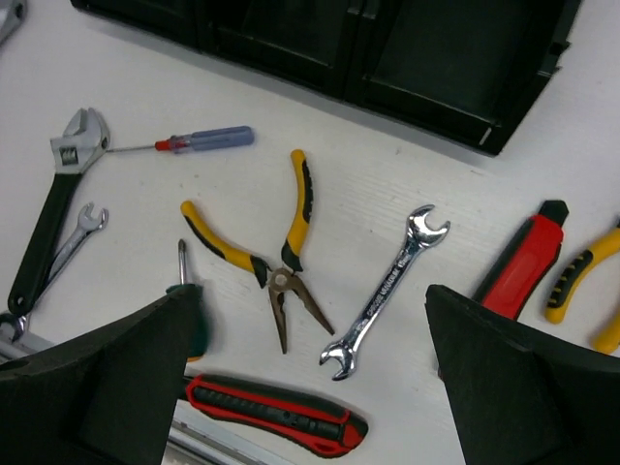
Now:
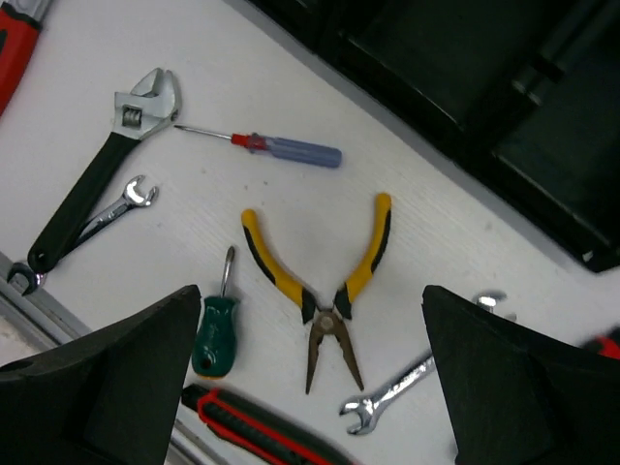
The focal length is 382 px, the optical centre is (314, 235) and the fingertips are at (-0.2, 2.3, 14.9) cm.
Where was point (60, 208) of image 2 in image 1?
[26, 253]
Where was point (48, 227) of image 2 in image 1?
[20, 272]
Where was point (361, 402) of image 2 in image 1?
[337, 347]
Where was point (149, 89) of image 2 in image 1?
[77, 127]
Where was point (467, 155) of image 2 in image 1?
[348, 89]
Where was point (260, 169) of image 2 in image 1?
[188, 165]
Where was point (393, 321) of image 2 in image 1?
[342, 259]
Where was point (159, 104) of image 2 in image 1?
[88, 137]
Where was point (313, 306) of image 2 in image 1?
[264, 268]
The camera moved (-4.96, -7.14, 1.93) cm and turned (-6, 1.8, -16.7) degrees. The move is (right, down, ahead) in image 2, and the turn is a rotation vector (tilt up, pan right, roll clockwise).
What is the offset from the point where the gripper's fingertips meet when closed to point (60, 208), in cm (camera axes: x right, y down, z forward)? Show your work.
Same point in image 1: (26, 253)
Lens distortion: small
With the camera's turn undone = (26, 253) rotated by (6, -1.8, 16.7) degrees = (16, 125)
Shift in y = 125 - 208 = -83 px
Pixels from centre = 125 - 235 = -110 px
Depth = (focal length × move down - pixels from centre × move ahead) / shift = (382 × (-7.14) - (-110) × 1.93) / (-83) = (-2727.48 - (-212.3)) / (-83) = -2515.18 / (-83) = 30.3 cm
Right of the camera ≈ -20.4 cm
Down from the camera ≈ -2.1 cm
From the fingertips = (right, down, depth) - fingertips = (-20.4, -2.1, 30.3) - (-0.2, 2.3, 14.9) = (-20.2, -4.4, 15.4) cm
Is that point where the fingertips would close? no
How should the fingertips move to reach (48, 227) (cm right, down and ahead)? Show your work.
Same point in image 1: (20, 272)
Lens distortion: small
With the camera's turn undone = (20, 272) rotated by (6, -1.8, 16.7) degrees = (6, 142)
Shift in y = 142 - 227 = -85 px
Pixels from centre = 142 - 235 = -93 px
Depth = (focal length × move down - pixels from centre × move ahead) / shift = (382 × (-7.14) - (-93) × 1.93) / (-85) = (-2727.48 - (-179.49)) / (-85) = -2547.99 / (-85) = 30.0 cm
Right of the camera ≈ -21.2 cm
Down from the camera ≈ -0.6 cm
From the fingertips = (right, down, depth) - fingertips = (-21.2, -0.6, 30.0) - (-0.2, 2.3, 14.9) = (-21.0, -2.9, 15.1) cm
Is that point where the fingertips would close? no
